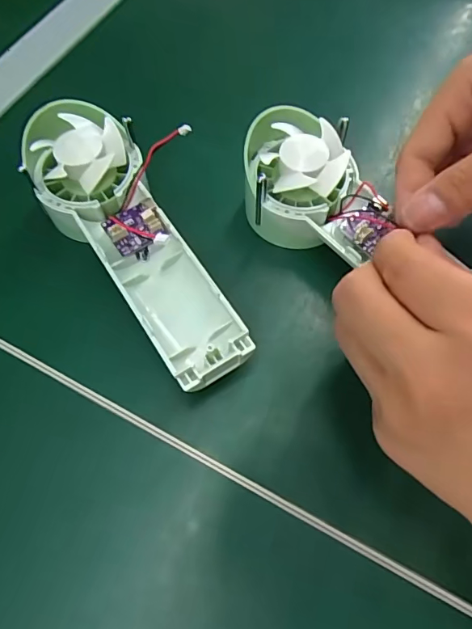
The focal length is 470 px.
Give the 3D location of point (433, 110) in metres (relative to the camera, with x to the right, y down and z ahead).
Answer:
(0.091, -0.094, 0.217)

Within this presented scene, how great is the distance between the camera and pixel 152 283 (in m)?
0.250

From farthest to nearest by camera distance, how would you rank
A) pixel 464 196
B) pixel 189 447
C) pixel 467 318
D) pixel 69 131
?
pixel 69 131
pixel 189 447
pixel 464 196
pixel 467 318

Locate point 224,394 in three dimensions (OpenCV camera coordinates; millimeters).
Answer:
(-6, 42, 244)

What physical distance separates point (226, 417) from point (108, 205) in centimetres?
13.5

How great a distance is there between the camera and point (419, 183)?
223mm

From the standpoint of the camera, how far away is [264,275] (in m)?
0.274

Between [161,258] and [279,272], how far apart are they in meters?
0.070

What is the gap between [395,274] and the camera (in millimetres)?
175

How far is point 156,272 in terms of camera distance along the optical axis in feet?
0.826

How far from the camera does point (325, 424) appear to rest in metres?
0.242

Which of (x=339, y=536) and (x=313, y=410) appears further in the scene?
(x=313, y=410)

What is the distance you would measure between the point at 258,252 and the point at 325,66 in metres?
0.390

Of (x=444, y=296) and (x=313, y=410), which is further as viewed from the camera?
(x=313, y=410)

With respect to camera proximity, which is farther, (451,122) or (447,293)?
(451,122)

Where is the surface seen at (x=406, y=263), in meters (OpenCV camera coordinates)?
(0.062, -0.018, 0.170)

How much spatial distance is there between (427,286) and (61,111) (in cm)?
21.6

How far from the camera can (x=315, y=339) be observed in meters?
0.254

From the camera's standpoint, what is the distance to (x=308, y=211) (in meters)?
0.253

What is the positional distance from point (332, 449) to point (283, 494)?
36 millimetres

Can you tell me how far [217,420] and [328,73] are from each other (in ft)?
1.618

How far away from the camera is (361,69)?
572 mm

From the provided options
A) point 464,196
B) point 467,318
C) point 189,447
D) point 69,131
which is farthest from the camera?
point 69,131
